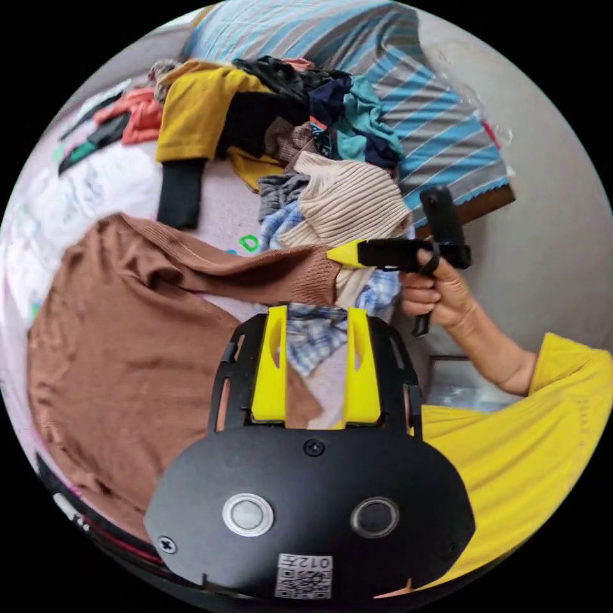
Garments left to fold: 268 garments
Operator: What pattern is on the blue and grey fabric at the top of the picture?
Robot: It has stripes.
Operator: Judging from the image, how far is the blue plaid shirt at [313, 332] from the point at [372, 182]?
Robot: Roughly 14 inches
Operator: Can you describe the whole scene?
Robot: Clothes in many colours are heaped on a pale surface, with a large brown garment spread out on the left. A person in a yellow top reaches in from the right with a black gripper that has a yellow tip. A second black gripper with yellow jaws fills the bottom of the view.
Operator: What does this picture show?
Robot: It shows a person using a hand-held gripper to hold part of a brown garment, with a pile of clothes nearby and another gripper in the foreground.
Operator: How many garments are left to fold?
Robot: There are 268 garments left to fold.
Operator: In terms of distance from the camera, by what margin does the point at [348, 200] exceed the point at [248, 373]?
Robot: Roughly 9 inches
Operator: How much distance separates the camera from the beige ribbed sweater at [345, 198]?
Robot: Roughly 12 inches
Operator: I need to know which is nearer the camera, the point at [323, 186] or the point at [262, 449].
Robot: The point at [262, 449]
